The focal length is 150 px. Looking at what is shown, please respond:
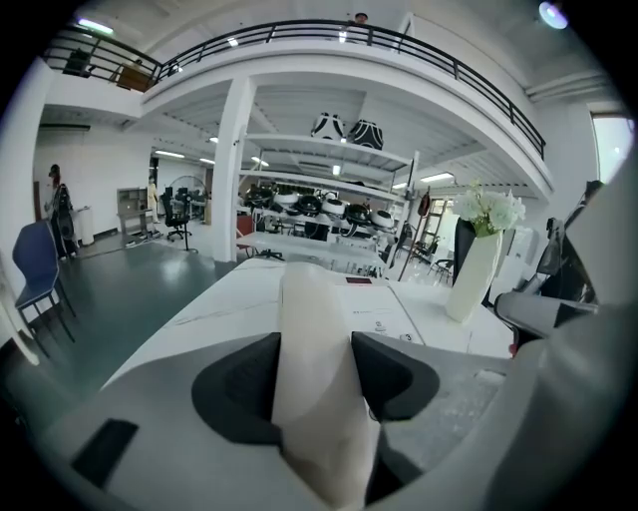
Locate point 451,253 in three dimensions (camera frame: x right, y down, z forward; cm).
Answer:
(400.4, -11.1, 363.0)

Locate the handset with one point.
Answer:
(313, 350)

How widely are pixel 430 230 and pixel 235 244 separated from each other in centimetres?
589.3

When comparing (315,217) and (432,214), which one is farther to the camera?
(432,214)

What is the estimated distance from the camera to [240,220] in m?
1.896

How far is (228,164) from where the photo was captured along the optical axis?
1353mm

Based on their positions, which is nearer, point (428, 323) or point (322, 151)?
point (428, 323)

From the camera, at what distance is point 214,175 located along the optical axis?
1.387 m

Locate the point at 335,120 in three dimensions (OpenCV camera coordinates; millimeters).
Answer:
(197, -1485, 1297)

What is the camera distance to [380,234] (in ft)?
5.074

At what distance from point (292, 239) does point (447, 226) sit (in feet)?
16.151

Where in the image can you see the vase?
(473, 274)

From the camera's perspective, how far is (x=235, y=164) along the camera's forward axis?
142.8 cm

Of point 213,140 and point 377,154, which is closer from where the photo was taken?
point 377,154

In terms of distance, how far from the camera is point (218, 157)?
1317mm

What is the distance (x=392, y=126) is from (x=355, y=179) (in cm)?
405.8

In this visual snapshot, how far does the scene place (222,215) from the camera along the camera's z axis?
1.564 m

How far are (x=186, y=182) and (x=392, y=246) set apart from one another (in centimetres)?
717.7

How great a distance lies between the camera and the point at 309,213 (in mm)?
1584
